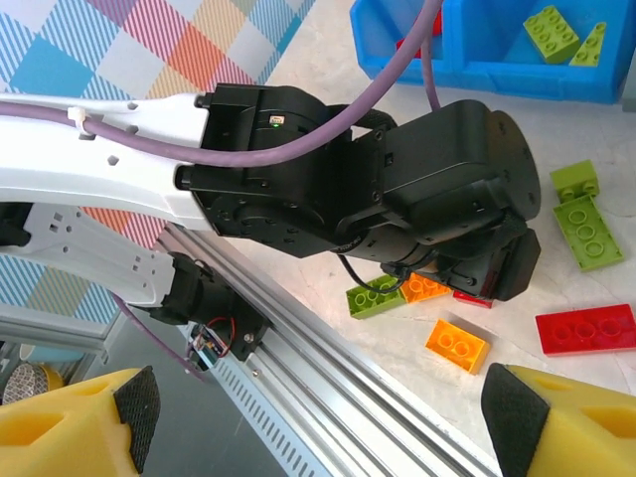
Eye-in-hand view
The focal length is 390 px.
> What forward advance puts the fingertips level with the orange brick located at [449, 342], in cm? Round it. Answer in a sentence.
Only counting the approach direction, the orange brick located at [449, 342] is forward of the fingertip plane by 22cm.
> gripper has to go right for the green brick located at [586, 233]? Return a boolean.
True
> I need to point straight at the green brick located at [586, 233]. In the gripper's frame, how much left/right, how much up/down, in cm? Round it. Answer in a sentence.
The alignment correction needed for the green brick located at [586, 233] in the tool frame is 23cm right and 7cm down.
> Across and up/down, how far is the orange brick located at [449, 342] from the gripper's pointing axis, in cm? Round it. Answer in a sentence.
In the gripper frame, pointing the fingers straight at the orange brick located at [449, 342] calls for a shift of 12cm right and 17cm down.
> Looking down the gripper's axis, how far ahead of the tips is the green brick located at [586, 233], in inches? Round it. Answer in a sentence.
The along-axis distance from the fingertips to the green brick located at [586, 233] works out to 9in.
